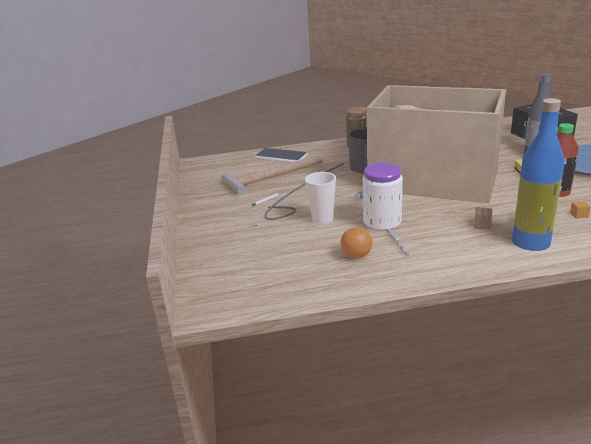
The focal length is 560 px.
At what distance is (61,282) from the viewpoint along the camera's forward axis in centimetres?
239.8

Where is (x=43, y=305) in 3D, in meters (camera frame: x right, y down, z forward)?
(-1.013, 0.335, 2.257)

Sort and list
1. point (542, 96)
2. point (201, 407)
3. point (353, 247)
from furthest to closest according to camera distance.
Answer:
point (542, 96), point (201, 407), point (353, 247)

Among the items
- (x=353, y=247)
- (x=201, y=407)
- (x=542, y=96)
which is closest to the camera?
(x=353, y=247)

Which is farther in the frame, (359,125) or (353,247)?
(359,125)

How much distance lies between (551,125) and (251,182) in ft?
2.536

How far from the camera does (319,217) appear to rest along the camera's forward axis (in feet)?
4.274

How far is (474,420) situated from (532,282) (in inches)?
27.36

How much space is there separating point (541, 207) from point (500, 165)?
45.8 cm

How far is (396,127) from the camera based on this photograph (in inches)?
52.71

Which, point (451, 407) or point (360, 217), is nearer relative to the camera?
point (360, 217)

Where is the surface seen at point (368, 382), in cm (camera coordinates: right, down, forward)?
(23.0, 50.3, 175.9)

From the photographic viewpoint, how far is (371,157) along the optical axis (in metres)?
1.401

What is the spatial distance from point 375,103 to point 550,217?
1.625ft

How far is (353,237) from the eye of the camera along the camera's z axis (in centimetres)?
113.6

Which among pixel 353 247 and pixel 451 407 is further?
pixel 451 407

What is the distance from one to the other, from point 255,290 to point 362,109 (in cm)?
78.8

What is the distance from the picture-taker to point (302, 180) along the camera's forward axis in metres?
1.538

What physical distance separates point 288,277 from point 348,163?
588 mm

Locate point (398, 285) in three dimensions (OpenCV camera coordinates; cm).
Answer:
(19.7, 12.1, 107.4)

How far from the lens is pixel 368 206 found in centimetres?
124.5

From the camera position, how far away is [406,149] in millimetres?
1355

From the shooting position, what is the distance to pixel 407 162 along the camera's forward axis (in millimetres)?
1369
